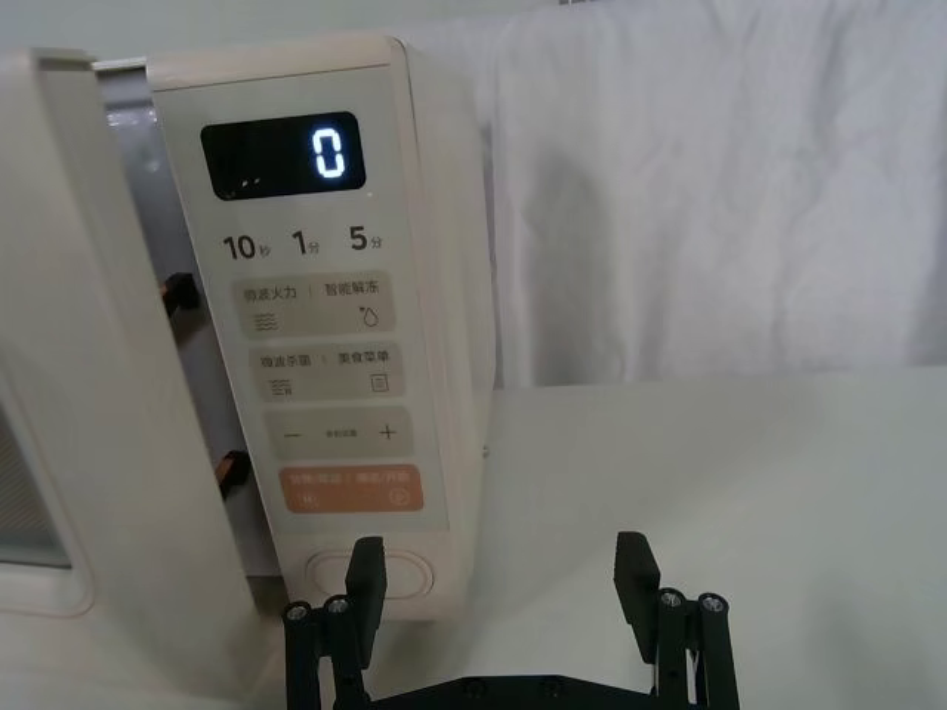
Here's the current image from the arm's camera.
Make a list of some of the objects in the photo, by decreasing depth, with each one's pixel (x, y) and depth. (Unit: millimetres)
white curtain: [700, 188]; 513 mm
white microwave oven: [247, 323]; 214 mm

